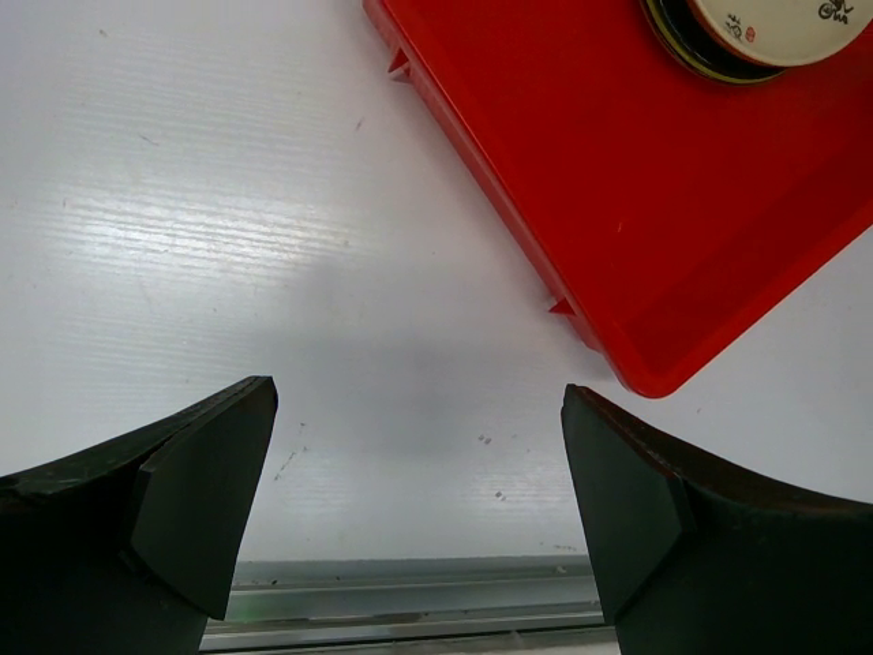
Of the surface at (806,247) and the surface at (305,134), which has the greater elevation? the surface at (806,247)
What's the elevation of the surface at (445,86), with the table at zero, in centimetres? 7.6 cm
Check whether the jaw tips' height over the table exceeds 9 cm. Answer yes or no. yes
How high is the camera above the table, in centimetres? 32.7 cm
